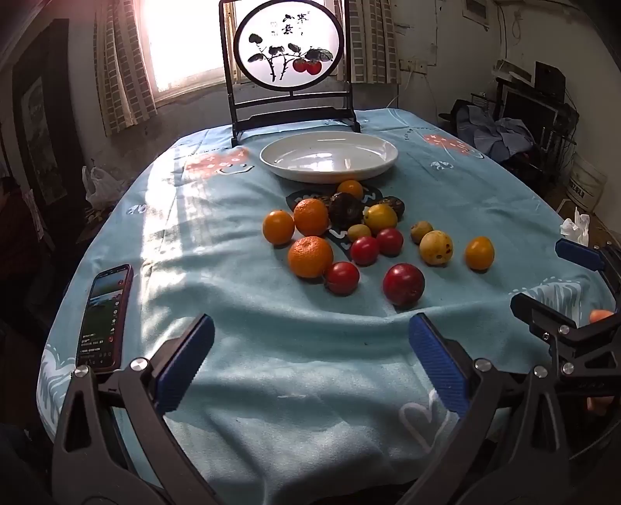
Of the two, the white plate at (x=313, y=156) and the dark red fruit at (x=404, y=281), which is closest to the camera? the dark red fruit
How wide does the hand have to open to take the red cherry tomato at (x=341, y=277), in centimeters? 3.3cm
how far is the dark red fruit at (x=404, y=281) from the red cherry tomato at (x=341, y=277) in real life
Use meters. 0.057m
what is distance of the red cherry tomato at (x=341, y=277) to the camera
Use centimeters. 21.6cm
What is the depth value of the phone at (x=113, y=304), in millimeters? 212mm
